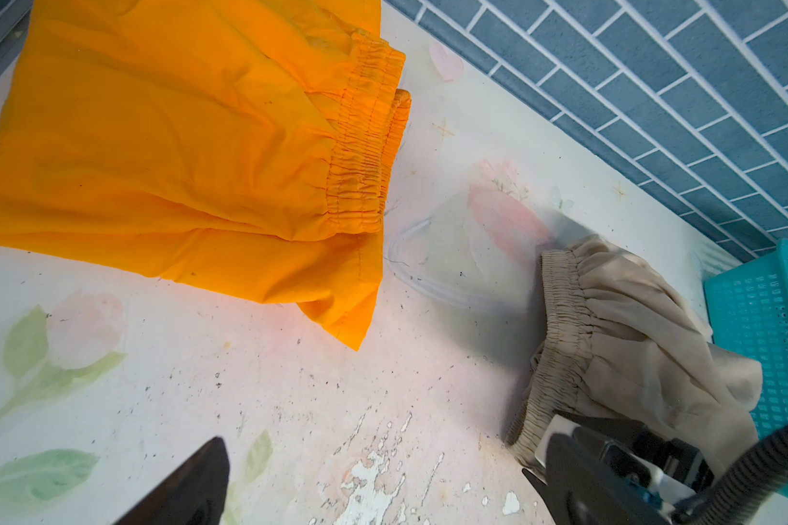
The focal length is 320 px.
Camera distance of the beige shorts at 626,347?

Roughly 29.5 cm from the viewpoint.

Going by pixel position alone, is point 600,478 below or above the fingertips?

In the picture, point 600,478 is below the fingertips.

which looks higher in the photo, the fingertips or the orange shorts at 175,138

In the photo, the orange shorts at 175,138 appears higher than the fingertips.

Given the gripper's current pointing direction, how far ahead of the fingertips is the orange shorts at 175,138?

Approximately 15.9 cm.

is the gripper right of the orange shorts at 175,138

Yes

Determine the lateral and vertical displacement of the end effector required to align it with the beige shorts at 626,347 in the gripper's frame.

You'd move 22.2 cm right and 11.1 cm down.

